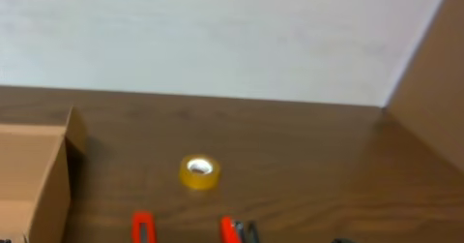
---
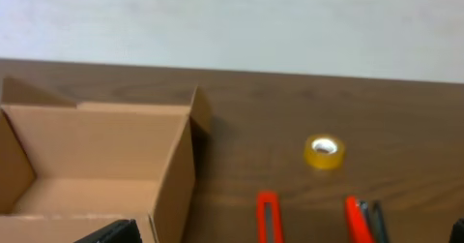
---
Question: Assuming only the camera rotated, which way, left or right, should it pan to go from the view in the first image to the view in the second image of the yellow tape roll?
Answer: left

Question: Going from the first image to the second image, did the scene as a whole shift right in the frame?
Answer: yes

